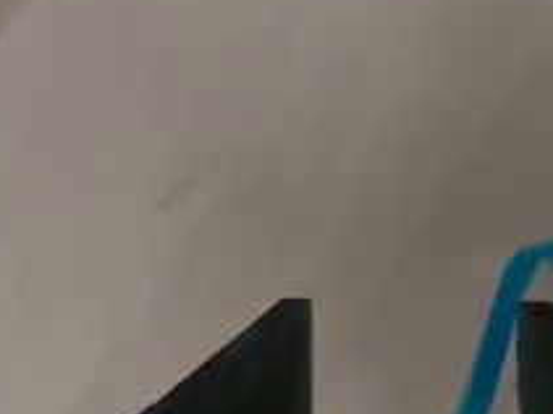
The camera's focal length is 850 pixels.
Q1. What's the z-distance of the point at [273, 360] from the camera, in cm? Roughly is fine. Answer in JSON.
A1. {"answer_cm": 9}

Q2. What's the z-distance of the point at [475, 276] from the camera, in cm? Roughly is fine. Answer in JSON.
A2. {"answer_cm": 12}

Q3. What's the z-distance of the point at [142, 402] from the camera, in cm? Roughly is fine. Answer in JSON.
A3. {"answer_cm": 13}

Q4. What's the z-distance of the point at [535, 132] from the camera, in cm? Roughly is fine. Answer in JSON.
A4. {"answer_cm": 11}

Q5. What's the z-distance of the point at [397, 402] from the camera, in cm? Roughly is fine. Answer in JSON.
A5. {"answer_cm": 12}

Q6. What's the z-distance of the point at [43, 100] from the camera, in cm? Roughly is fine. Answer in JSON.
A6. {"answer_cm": 13}

